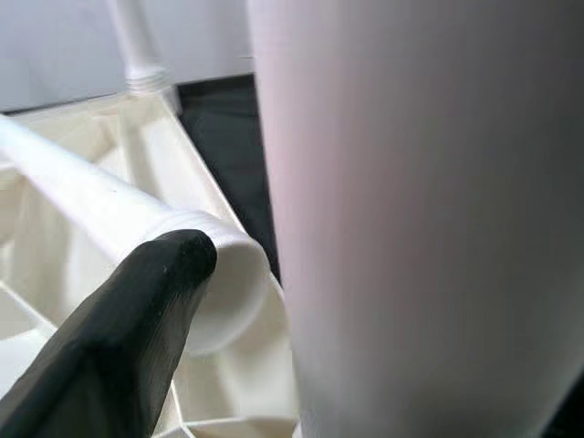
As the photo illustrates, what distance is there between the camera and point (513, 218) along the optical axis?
3.4 cm

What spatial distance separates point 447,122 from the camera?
0.031m

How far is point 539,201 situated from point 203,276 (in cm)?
7.2

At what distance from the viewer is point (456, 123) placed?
31mm

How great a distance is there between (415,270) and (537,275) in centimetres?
1.3

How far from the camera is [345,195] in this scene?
36mm

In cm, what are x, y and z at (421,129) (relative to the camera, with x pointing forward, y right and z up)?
(3.1, 1.1, 0.7)

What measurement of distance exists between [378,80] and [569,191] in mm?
20

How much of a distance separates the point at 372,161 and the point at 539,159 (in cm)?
1.4

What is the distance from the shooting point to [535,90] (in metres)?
0.029

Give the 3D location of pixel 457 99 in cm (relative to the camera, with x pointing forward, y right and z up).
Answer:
(3.0, 1.4, 0.9)

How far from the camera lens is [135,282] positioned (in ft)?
0.213

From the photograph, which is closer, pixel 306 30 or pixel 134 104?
pixel 306 30

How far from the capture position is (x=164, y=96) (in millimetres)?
469

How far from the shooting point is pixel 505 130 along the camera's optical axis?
31 millimetres

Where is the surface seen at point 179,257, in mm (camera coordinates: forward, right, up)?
(75, -23, -9)

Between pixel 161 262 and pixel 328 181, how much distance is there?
4.5 cm

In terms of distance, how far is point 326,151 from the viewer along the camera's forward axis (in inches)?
1.39

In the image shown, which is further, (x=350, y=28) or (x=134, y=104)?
(x=134, y=104)
